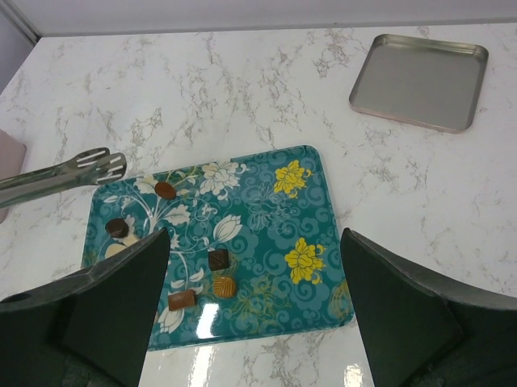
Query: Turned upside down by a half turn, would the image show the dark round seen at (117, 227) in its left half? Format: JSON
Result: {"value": "no"}
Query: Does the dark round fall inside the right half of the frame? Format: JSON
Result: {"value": "no"}
